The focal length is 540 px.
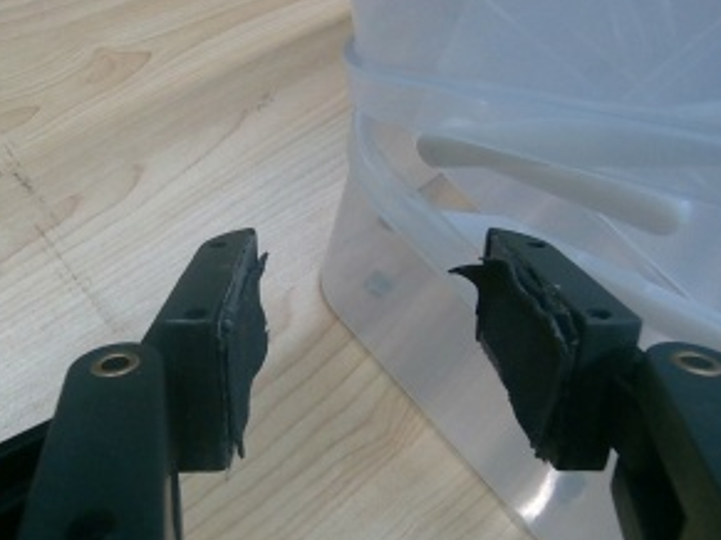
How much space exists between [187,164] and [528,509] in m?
0.219

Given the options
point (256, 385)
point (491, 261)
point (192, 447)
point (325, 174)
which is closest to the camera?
point (192, 447)

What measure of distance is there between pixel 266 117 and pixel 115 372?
0.237 metres

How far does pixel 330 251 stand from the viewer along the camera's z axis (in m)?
0.254

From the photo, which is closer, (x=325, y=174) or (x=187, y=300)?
(x=187, y=300)

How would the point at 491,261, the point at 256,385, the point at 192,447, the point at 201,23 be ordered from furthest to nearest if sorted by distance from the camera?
1. the point at 201,23
2. the point at 256,385
3. the point at 491,261
4. the point at 192,447

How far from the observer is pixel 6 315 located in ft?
0.684

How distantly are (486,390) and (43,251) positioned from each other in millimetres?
204

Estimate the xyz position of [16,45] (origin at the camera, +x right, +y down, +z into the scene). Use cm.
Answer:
(-18.1, -11.8, 27.1)

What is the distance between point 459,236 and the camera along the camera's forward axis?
14.1cm

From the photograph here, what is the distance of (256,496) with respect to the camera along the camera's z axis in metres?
0.200

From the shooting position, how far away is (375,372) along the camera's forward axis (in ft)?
0.770

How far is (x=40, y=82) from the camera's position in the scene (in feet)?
0.866

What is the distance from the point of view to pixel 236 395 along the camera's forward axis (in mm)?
83

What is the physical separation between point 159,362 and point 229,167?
0.208 metres

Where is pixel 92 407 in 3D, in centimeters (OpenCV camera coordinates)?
(-3.3, 1.7, 6.4)

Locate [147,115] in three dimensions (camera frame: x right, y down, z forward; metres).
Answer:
(-0.109, -0.079, 0.270)

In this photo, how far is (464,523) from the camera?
0.214 m

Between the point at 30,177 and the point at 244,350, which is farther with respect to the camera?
the point at 30,177

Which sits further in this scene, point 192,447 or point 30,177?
point 30,177

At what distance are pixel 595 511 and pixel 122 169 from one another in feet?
0.853

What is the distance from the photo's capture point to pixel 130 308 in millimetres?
222

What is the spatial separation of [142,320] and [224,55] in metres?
0.164
